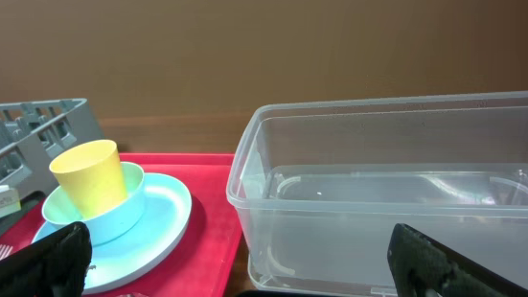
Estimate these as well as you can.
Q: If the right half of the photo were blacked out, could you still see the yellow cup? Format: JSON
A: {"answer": "yes"}
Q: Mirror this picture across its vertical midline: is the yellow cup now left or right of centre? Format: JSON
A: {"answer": "right"}
